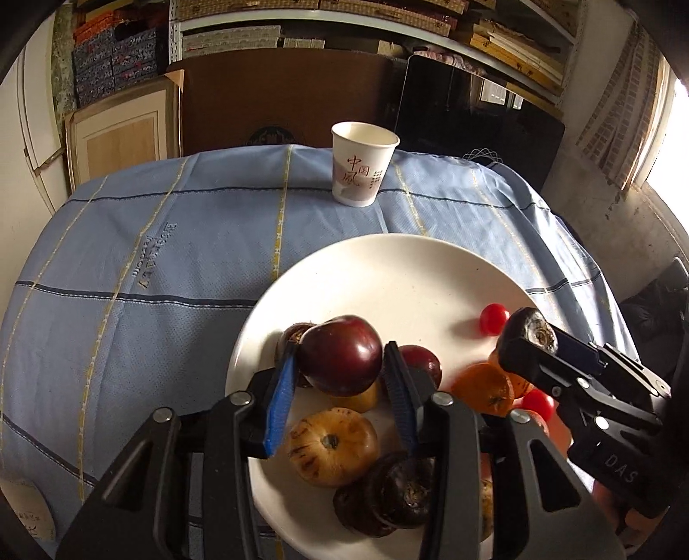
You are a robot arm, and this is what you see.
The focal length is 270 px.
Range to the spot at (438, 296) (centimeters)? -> 22.0
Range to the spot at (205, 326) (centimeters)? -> 18.1
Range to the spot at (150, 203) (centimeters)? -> 26.0
